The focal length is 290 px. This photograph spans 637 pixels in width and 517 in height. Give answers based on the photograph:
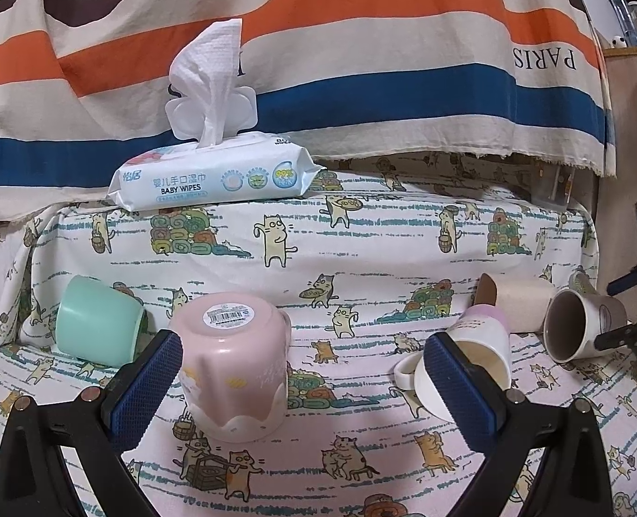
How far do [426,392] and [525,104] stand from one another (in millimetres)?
423

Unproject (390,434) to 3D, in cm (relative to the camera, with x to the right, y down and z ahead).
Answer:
(5.7, 13.5, 18.7)

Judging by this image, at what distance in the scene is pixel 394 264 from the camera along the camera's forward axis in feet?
1.000

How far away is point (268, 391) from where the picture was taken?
17.3cm

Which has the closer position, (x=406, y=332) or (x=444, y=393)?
(x=444, y=393)

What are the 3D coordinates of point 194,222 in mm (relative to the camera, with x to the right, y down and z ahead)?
(-125, -36, 268)

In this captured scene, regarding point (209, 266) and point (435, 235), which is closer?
point (209, 266)

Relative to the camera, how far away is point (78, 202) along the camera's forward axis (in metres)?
0.255

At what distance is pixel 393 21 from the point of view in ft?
0.840

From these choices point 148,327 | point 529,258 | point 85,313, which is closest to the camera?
point 85,313

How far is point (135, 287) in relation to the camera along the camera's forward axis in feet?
0.917

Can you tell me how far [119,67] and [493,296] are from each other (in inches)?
20.61

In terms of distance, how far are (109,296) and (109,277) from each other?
3.8 cm

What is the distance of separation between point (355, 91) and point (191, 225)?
0.244 m

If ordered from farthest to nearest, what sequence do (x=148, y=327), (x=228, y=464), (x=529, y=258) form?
(x=529, y=258)
(x=148, y=327)
(x=228, y=464)

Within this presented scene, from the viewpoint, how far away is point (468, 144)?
0.280 m

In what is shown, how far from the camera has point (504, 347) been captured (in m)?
0.184

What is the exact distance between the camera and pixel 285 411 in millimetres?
205

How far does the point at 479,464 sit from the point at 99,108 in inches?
20.26

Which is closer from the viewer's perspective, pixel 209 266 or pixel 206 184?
pixel 206 184

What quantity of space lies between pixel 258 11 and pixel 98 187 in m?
0.301

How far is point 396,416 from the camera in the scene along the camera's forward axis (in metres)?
0.205

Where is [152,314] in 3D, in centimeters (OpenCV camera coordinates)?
(-19.3, 6.8, 29.3)
